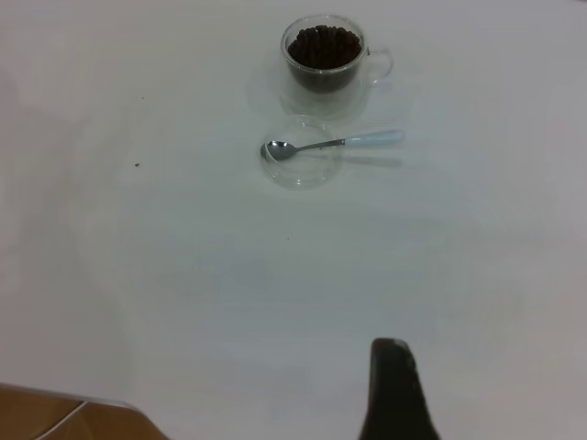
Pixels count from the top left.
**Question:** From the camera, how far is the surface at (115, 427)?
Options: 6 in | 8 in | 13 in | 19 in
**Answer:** 19 in

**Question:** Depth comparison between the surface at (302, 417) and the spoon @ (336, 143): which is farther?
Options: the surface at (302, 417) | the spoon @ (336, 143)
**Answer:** the spoon @ (336, 143)

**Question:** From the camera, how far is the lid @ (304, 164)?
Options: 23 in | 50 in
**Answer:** 23 in

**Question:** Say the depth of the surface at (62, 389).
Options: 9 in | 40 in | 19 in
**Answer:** 19 in

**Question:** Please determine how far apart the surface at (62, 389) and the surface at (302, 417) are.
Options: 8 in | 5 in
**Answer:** 8 in

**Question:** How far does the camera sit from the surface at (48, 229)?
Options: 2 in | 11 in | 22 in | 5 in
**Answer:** 22 in

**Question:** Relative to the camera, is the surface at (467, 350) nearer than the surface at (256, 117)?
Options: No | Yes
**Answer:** Yes

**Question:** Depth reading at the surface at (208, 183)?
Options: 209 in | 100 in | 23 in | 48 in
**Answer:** 23 in

